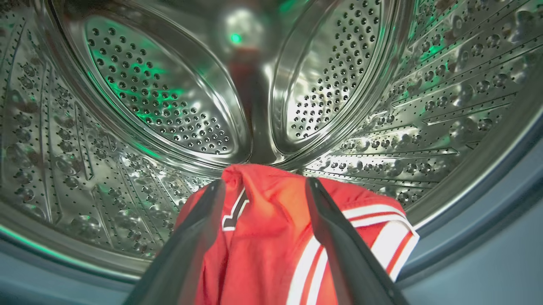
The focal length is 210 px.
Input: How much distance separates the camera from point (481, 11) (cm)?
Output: 20.9
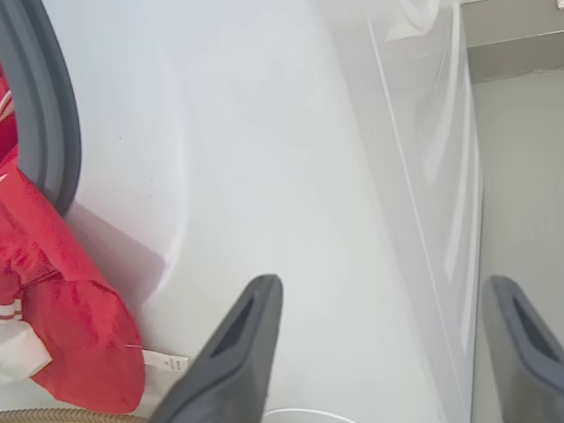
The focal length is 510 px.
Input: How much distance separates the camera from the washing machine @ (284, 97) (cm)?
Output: 17.9
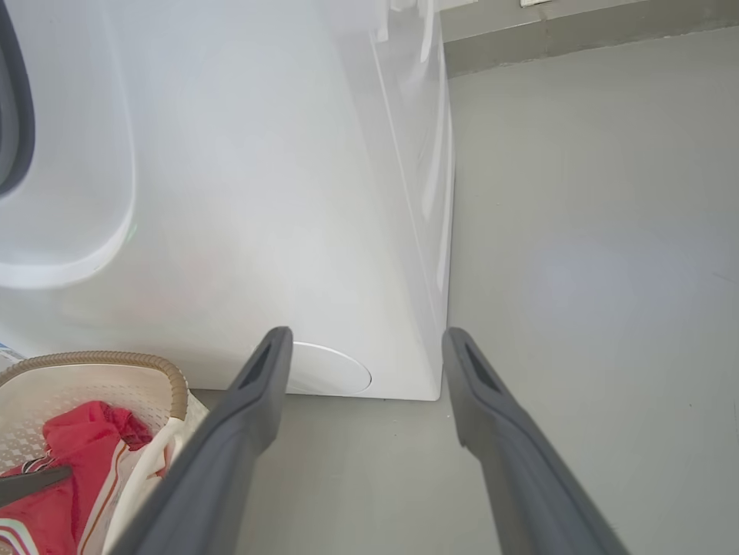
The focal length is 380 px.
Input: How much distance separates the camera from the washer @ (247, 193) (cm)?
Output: 16.6
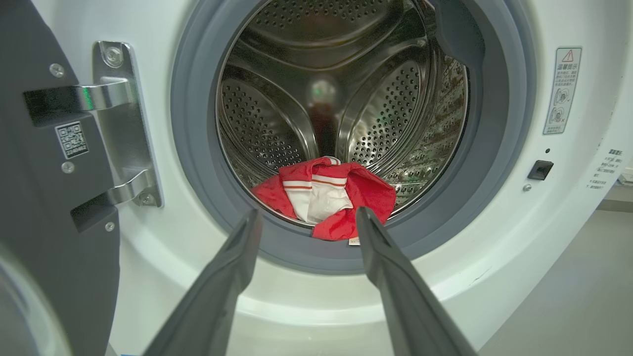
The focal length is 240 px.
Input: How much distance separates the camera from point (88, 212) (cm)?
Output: 16.0
